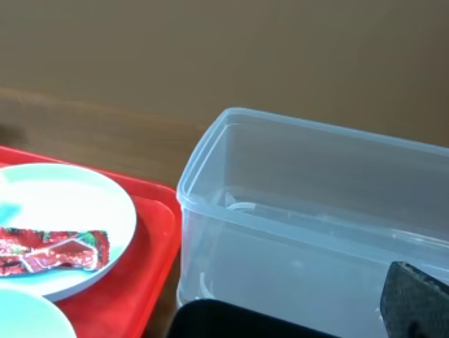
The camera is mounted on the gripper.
How far off is the plate at column 59, row 198 from the hand's fingertips? (Unit: centimeters) Return JSON. Answer: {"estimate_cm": 35.1}
